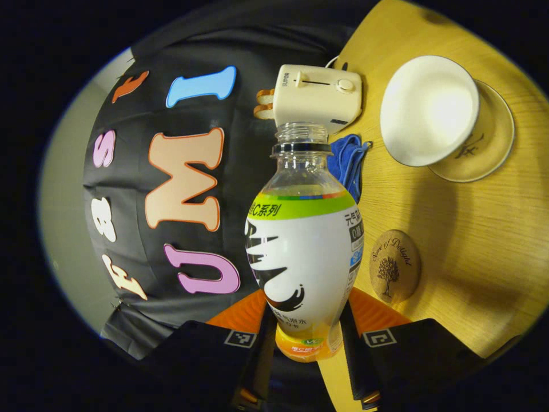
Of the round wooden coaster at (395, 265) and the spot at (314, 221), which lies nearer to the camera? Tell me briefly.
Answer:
Looks like the spot at (314, 221).
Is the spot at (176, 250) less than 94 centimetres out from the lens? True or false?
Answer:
True.
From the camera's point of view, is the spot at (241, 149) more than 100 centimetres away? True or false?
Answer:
False.
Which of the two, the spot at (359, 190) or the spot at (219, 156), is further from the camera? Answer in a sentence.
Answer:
The spot at (219, 156) sits farther back.
